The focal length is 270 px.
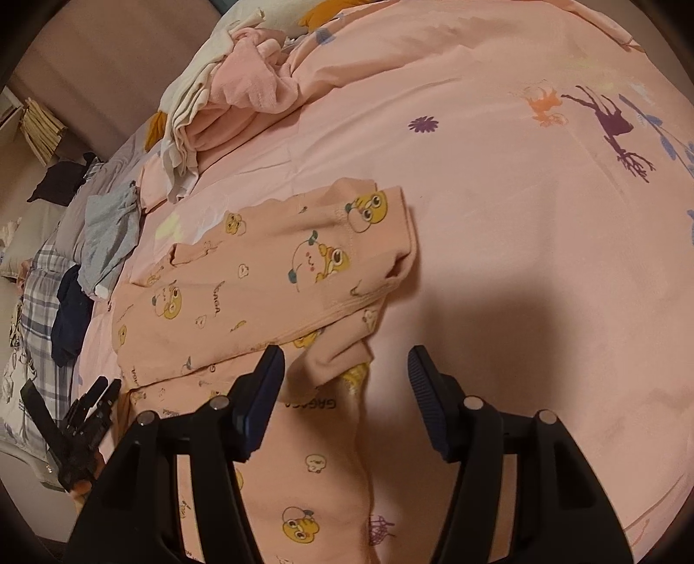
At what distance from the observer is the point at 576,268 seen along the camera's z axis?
10.5 centimetres

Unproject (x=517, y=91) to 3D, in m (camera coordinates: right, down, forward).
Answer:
(0.163, -0.185, 0.166)

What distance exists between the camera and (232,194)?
0.890 ft

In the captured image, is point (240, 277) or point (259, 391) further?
point (240, 277)

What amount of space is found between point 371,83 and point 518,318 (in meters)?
0.309

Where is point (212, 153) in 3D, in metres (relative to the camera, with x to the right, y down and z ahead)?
(-0.214, -0.204, 0.344)

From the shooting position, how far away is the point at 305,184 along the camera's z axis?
22.1 cm

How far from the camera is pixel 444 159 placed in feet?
0.557

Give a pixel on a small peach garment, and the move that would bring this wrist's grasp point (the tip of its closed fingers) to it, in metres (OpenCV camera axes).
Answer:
[278, 282], offset (-0.051, -0.037, 0.059)

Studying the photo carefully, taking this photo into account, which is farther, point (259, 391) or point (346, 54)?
point (346, 54)

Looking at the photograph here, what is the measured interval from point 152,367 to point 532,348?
1.006ft

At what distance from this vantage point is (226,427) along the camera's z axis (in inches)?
2.59

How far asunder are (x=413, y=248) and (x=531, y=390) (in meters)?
0.098

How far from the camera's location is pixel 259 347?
0.171 meters

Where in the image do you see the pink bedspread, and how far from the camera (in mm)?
[521,243], 126 mm

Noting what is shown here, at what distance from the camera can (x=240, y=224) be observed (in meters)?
0.238

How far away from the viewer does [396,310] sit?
0.145 meters

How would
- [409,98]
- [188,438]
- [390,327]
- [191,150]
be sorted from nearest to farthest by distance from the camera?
[188,438]
[390,327]
[409,98]
[191,150]
